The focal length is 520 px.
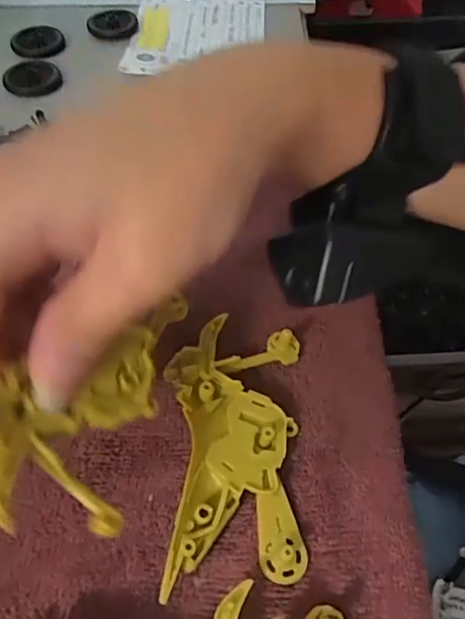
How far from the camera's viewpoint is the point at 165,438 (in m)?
0.210

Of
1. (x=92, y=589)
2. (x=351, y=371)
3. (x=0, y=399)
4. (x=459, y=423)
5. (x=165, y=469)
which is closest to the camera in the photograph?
(x=0, y=399)

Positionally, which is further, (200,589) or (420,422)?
(420,422)

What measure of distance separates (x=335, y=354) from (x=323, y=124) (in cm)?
10.4

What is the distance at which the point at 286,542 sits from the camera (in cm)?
18.4

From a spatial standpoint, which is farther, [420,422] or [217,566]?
[420,422]

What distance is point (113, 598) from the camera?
0.177m

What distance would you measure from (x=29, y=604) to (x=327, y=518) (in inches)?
4.19

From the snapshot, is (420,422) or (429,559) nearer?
(429,559)

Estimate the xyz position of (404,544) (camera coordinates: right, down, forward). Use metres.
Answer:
(0.059, 0.080, 0.178)

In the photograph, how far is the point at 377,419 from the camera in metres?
0.211

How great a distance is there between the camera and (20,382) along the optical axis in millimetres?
155

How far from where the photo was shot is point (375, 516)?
190mm

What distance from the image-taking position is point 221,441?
20.0 centimetres

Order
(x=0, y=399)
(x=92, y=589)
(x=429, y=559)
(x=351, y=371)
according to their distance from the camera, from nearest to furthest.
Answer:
(x=0, y=399) < (x=92, y=589) < (x=351, y=371) < (x=429, y=559)

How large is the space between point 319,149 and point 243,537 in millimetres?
138

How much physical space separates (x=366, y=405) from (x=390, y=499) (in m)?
0.038

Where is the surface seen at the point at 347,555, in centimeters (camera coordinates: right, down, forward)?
(4.0, 8.6, 18.3)

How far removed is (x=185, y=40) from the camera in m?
0.404

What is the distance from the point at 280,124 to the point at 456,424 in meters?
0.636

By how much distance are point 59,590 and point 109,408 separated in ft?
0.225

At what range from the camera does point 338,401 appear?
0.216 m

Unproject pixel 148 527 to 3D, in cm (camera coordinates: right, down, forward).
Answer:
(-3.0, 7.9, 19.0)
